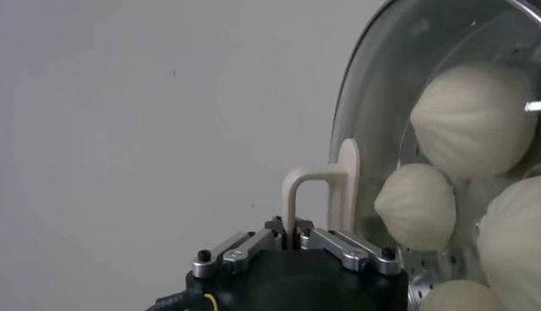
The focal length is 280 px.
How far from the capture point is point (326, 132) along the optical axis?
1.567ft

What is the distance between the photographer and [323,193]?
0.488 m

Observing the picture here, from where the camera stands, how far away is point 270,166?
0.482 metres

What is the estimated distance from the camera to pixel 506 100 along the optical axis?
16.1 cm

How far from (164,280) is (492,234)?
51.9 cm

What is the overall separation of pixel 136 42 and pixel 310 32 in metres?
0.291

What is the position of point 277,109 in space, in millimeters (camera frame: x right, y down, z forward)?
(8, -82, 472)

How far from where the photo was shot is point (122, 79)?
468mm

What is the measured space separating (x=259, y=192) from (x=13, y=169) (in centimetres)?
43.7

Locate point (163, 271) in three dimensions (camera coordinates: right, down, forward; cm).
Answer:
(-20.0, 20.7, 50.4)

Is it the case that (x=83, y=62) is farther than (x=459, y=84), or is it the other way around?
(x=83, y=62)

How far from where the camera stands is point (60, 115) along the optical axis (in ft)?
1.560

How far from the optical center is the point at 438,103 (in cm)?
18.0

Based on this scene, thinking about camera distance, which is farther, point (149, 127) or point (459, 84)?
point (149, 127)

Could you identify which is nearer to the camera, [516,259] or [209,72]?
[516,259]

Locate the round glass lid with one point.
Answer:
[376, 93]

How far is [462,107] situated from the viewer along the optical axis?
16.8 cm

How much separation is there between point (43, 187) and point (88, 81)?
0.206 m
